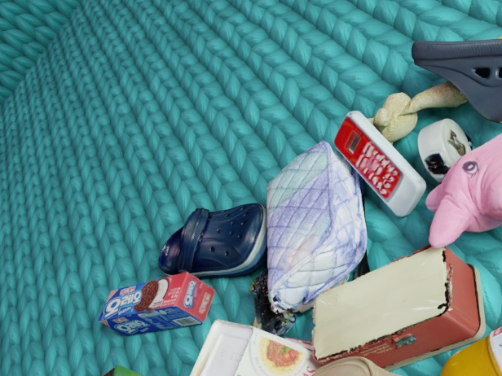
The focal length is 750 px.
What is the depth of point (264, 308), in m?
0.901
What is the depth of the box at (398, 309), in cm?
74.3
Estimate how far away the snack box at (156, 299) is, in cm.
109.5
